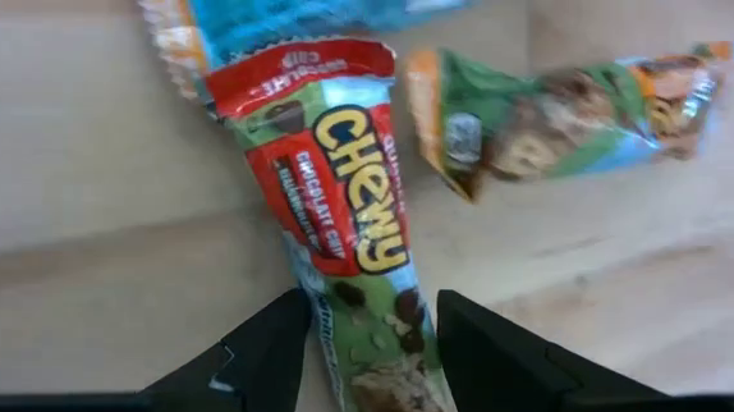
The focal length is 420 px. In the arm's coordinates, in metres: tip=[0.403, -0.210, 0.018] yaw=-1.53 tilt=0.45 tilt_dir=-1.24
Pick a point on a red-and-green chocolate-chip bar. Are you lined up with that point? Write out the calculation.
Red-and-green chocolate-chip bar: at (348, 243)
Where the gripper would land: (370, 306)
Offset right in the image ≈ -0.014 m
Offset up in the image ≈ 0.023 m
Image right, in the arm's axes = (cos(yaw), sin(yaw)) = (cos(-1.53), sin(-1.53)) = (0.041, -0.999)
Image up, in the arm's axes = (-sin(yaw), cos(yaw)) = (0.999, 0.041)
Move = offset right · image right + offset up · image up = -0.014 · (0.041, -0.999) + 0.023 · (0.999, 0.041) = (0.022, 0.015) m
Goal = tip + move = (0.403, -0.210) + (0.022, 0.015) = (0.425, -0.195) m
Distance to move = √(0.022² + 0.015²) = 0.027 m
Lined up (within 0.02 m)? 0.027 ≥ 0.02, so no
